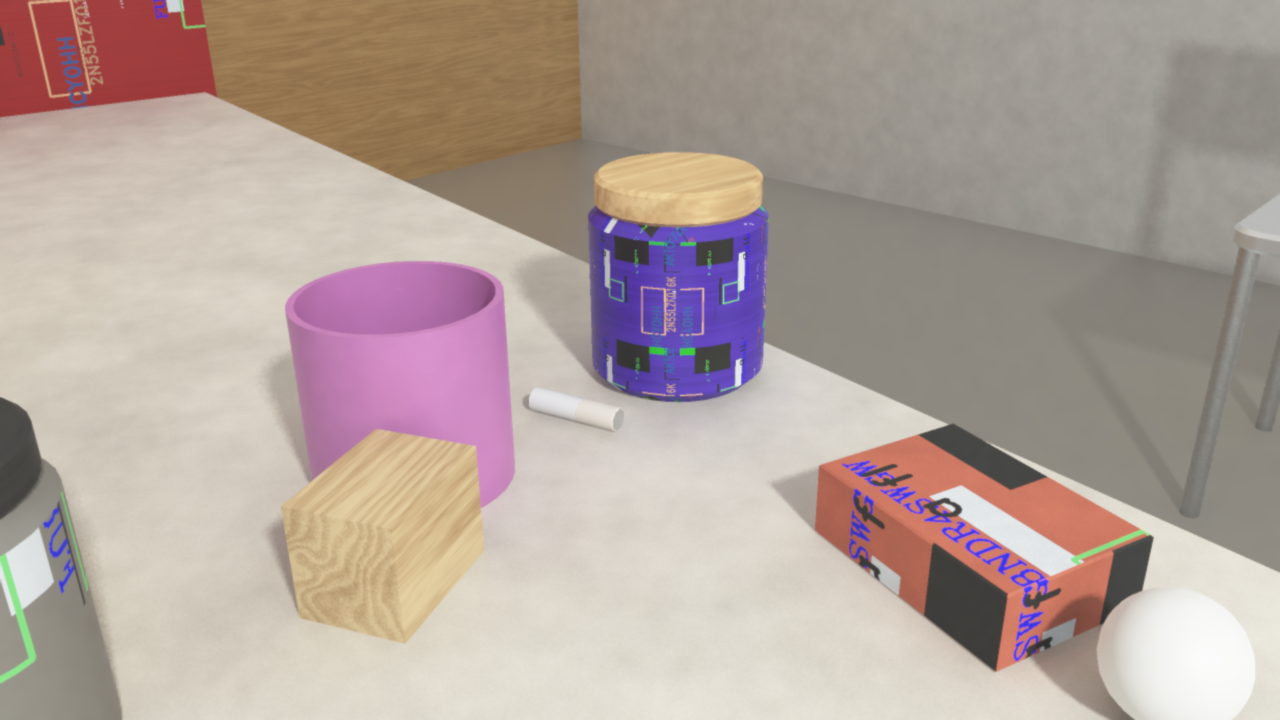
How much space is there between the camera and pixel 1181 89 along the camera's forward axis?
8.575 feet

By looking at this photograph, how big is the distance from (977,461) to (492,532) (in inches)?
7.01

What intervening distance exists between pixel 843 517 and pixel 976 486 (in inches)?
1.83

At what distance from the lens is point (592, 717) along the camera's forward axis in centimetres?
31.7

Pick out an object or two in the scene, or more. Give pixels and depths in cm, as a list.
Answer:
- box [980,542]: 34.5 cm
- block [385,533]: 33.1 cm

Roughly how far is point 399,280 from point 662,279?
11.1cm

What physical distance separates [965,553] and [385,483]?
0.607 ft

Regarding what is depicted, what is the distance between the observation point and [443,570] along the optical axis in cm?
36.6

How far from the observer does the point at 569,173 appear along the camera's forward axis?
11.853ft

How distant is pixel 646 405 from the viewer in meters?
0.499

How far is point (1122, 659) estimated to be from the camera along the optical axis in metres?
0.299

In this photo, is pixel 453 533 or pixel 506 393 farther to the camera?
pixel 506 393

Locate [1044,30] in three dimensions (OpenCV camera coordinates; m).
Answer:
(1.031, -0.840, 2.792)

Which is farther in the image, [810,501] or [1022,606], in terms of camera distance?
[810,501]

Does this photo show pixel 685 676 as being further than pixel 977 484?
No

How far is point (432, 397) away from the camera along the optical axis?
0.390 m

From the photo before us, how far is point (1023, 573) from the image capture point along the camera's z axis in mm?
330

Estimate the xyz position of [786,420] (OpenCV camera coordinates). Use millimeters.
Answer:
(65, 27, 484)
